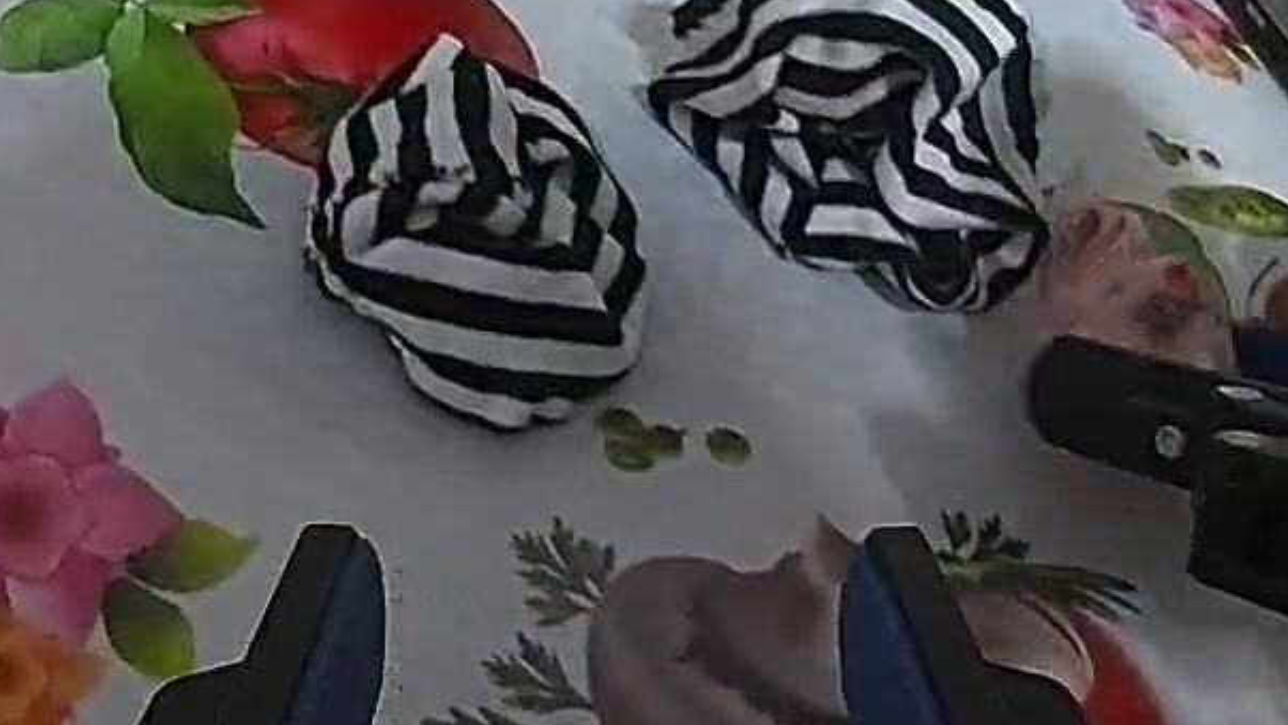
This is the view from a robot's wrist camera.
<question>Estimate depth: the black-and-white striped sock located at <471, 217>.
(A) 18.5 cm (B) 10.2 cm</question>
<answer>(A) 18.5 cm</answer>
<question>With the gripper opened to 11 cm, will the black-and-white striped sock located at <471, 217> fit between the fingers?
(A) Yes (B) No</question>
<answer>(A) Yes</answer>
